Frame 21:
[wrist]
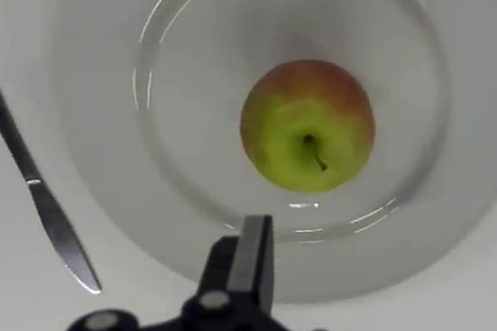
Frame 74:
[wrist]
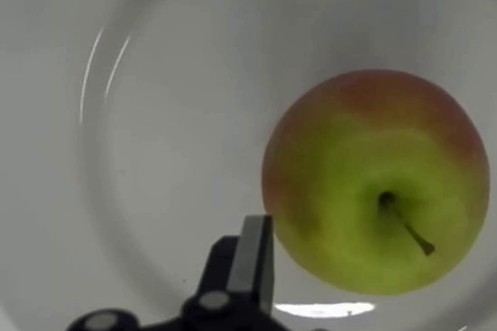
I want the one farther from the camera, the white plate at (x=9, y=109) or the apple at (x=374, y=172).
the white plate
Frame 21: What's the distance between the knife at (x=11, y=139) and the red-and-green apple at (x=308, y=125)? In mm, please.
about 200 millimetres
